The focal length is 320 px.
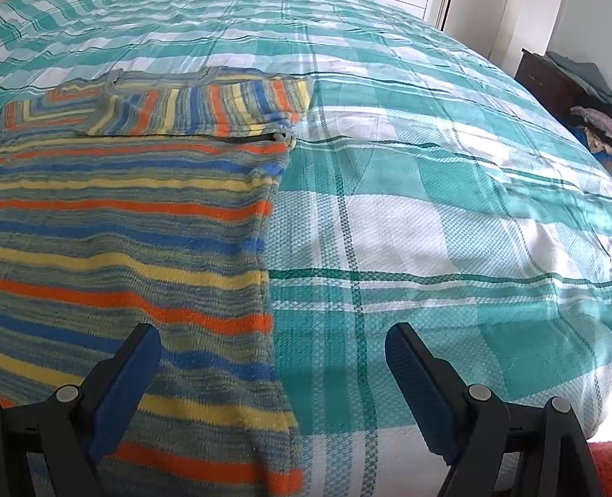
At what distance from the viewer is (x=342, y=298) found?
178mm

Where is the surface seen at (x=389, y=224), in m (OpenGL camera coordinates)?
(0.061, 0.017, -0.228)

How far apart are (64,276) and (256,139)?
19.7 cm

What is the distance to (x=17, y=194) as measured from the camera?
0.192 metres

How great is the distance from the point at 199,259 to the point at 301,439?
11.4 cm

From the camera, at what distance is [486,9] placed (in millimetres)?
1916

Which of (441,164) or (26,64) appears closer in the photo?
(441,164)

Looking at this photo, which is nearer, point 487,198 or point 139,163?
point 139,163

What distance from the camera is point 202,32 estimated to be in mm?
534

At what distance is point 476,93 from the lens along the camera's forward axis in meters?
0.477

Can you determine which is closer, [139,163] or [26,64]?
[139,163]

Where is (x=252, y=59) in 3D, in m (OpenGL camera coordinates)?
(-0.077, 0.298, -0.436)

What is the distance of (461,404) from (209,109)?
1.130 ft

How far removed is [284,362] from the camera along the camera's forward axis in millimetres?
148

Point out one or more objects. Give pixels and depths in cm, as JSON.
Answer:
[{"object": "striped sweater", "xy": [100, 246], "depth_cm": 17.3}]

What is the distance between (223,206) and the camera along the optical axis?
0.208 metres

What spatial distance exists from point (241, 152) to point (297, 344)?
0.549 ft

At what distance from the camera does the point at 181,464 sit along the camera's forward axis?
4.00 inches
